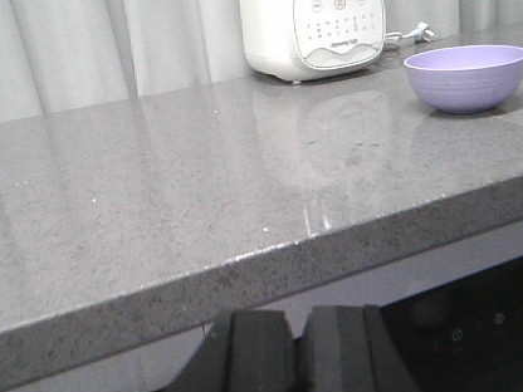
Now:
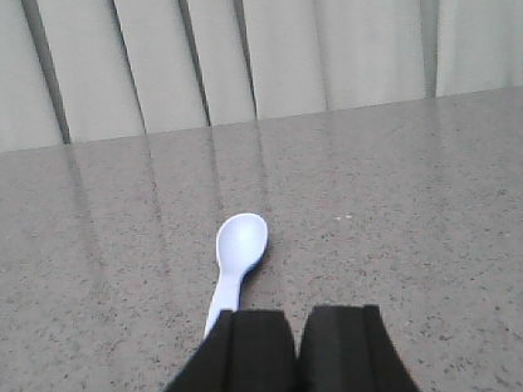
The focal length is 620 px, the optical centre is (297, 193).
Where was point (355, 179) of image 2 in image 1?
[44, 158]
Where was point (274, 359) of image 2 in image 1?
on the gripper
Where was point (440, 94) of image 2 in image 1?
[141, 95]
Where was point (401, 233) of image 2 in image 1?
[62, 186]
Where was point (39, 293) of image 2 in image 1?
out of view
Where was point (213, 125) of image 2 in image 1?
out of view
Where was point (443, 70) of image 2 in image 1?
[140, 75]
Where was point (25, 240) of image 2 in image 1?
out of view
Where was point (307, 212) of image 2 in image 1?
out of view
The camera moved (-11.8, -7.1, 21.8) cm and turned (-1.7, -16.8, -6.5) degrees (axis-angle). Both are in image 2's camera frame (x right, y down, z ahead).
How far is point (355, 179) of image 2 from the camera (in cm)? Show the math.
In image 1: (44, 158)
Lens distortion: small
Without the rotation = (44, 158) rotated by (1.7, 16.8, 6.5) degrees = (244, 126)
Parallax in x = 244 - 355 = -111 px
Pixels from centre = 244 - 297 = -53 px
Depth = (focal length * move right - pixels from centre * move ahead) / parallax = (620 * (-11.8) - (-53) * 21.8) / (-111) = (-7316 - (-1155.4)) / (-111) = -6160.6 / (-111) = 55.5 cm
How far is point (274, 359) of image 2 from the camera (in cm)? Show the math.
In image 1: it moves with the camera, so can't triangulate
Estimated depth ≈ 9.5 cm
